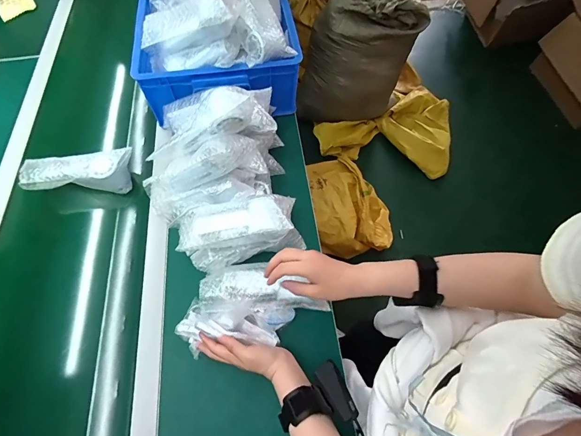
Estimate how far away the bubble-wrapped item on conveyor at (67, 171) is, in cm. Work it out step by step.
Edges: (18, 174), (131, 175)
Real size ≈ 23.7 cm
Size in the image = √((131 - 18)² + (175 - 174)²) = 113 px
Focal length ≈ 320 px
Distance from the camera = focal length · real size / size in the image = 320 · 23.7 / 113 = 67.1 cm
